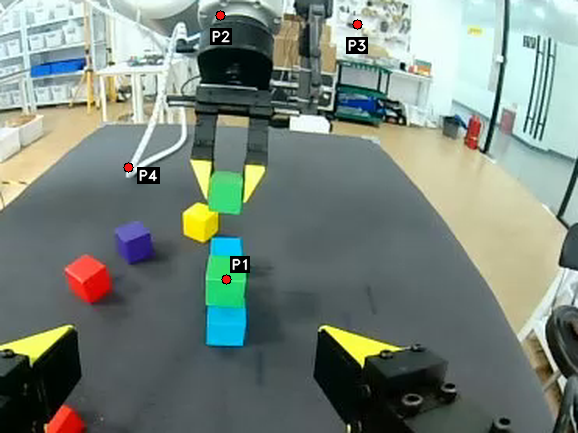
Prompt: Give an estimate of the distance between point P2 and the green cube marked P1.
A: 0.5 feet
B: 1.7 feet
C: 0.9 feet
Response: C: 0.9 feet

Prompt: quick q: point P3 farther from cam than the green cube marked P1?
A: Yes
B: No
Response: A: Yes

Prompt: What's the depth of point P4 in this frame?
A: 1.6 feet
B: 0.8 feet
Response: A: 1.6 feet

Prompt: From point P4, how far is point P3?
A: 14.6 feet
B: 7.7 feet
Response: A: 14.6 feet

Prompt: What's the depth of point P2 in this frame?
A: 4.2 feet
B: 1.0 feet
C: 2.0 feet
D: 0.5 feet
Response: B: 1.0 feet

